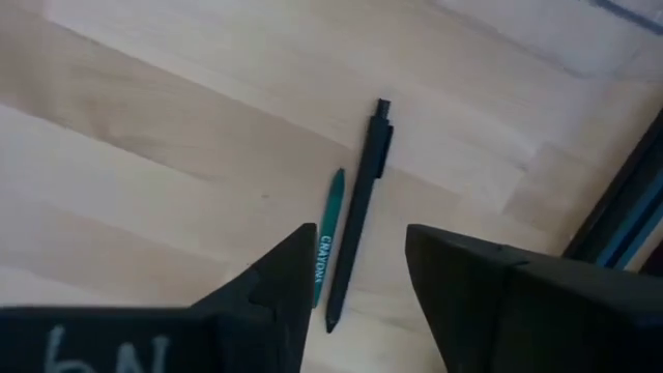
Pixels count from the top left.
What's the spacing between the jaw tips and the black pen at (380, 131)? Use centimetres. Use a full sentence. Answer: The distance from the fingertips to the black pen is 8.1 centimeters.
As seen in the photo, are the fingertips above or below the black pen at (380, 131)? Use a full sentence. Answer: In the photo, the fingertips are below the black pen at (380, 131).
